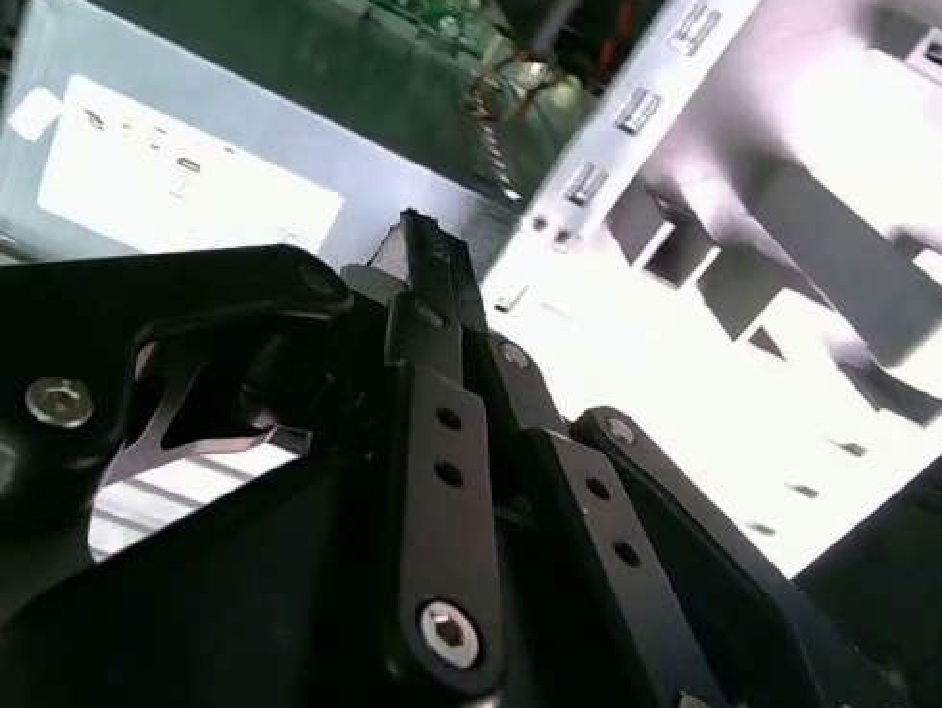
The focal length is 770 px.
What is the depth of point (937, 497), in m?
1.401
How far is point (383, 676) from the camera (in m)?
0.062
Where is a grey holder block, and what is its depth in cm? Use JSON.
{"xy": [917, 329], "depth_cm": 24.9}
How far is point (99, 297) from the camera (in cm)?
9.3
